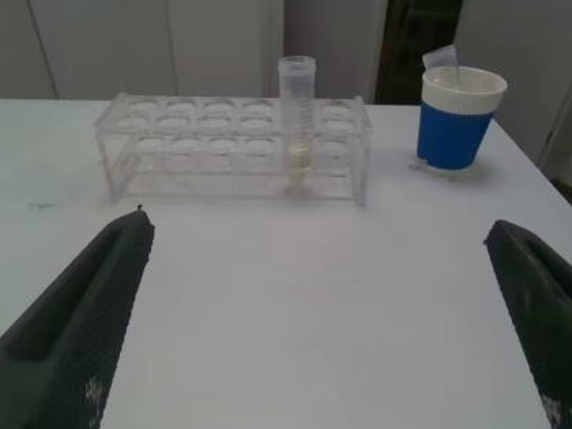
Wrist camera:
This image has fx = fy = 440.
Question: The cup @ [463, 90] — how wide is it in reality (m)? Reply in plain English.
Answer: Approximately 0.061 m.

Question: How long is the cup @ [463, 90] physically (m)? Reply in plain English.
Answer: around 0.101 m

